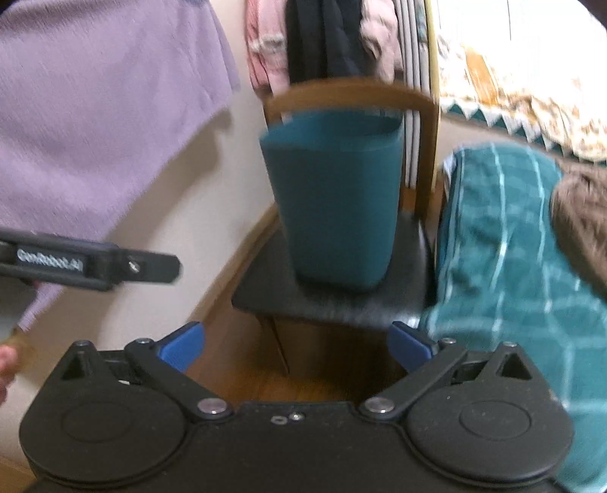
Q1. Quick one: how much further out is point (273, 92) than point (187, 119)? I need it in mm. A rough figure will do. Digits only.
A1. 475

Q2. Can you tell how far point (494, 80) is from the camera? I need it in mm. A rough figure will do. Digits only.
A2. 1110

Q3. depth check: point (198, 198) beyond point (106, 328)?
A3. yes

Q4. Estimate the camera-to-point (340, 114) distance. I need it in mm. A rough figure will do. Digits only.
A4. 510

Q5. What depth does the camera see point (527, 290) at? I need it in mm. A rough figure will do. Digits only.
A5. 329

